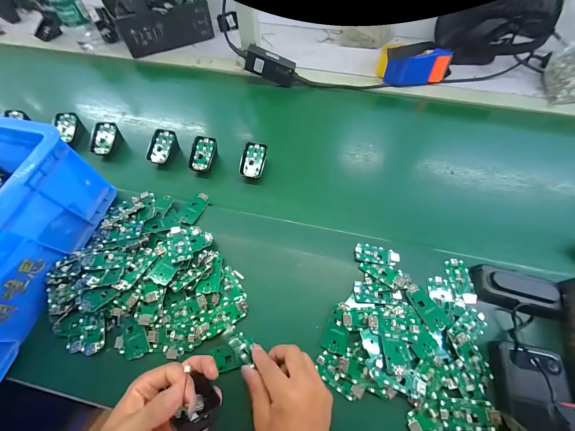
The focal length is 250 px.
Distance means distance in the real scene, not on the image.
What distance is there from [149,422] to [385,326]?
0.892ft

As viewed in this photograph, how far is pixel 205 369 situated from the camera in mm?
267

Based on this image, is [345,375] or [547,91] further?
[547,91]

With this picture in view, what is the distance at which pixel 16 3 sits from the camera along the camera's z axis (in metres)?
0.89

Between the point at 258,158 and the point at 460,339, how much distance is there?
415mm

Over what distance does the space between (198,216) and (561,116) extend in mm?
871

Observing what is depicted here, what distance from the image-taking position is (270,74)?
1.981ft

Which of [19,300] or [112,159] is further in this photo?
[112,159]

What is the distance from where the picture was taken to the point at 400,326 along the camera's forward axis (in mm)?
330

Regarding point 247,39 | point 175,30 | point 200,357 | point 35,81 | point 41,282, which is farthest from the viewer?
point 35,81

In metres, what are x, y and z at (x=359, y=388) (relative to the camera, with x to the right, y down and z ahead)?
(0.089, 0.213, 0.310)

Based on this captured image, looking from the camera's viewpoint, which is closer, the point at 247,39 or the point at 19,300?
the point at 19,300

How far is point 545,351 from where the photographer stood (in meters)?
0.32

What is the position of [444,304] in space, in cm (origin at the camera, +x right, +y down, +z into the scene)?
(22.2, 12.7, 35.5)

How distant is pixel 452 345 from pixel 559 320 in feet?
0.54

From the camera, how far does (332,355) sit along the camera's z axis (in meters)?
0.33

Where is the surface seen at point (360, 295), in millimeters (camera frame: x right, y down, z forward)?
(105, 114, 359)

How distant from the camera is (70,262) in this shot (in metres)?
0.36

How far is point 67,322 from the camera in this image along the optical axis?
34.6cm

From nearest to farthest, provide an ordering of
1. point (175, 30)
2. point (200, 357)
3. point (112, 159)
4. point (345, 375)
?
point (200, 357) → point (345, 375) → point (112, 159) → point (175, 30)

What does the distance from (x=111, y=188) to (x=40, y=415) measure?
1.969 feet

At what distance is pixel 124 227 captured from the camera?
380 mm

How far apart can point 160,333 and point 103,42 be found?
2.763ft
